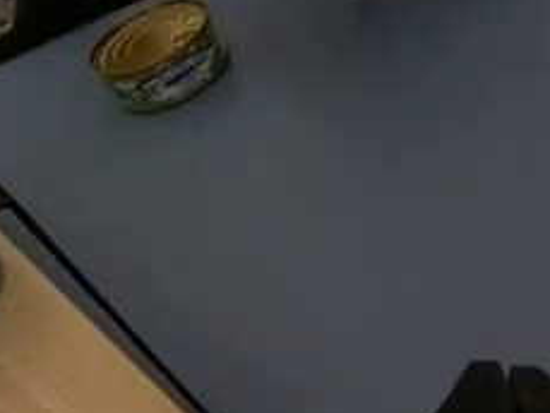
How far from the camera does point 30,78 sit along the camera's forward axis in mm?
671

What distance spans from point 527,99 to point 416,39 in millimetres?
107

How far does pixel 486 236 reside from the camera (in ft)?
1.155

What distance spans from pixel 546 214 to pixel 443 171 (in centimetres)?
6.6

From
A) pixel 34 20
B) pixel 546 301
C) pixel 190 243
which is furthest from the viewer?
pixel 34 20

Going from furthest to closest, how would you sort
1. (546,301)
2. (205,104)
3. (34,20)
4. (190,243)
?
1. (34,20)
2. (205,104)
3. (190,243)
4. (546,301)

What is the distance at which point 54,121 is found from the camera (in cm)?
60.3

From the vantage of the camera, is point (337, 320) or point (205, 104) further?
point (205, 104)

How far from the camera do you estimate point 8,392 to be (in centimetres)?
33.8

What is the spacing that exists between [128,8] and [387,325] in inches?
17.57

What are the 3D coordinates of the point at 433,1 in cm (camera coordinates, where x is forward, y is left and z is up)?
(52.0, -10.6, 13.7)

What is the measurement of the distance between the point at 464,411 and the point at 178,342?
0.312 m

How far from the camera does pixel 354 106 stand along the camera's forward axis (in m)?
0.469

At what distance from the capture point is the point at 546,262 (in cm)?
32.7

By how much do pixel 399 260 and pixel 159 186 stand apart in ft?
0.589

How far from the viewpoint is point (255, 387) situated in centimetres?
34.6

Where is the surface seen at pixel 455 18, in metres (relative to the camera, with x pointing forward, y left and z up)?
(0.496, -0.115, 0.121)

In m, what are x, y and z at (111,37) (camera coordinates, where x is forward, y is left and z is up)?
(0.588, 0.109, 0.116)

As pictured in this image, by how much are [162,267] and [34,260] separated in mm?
74

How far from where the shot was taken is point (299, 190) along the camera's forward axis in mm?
432

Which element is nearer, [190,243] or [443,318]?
[443,318]

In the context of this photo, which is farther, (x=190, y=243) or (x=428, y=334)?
(x=190, y=243)

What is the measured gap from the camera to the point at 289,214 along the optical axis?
421mm
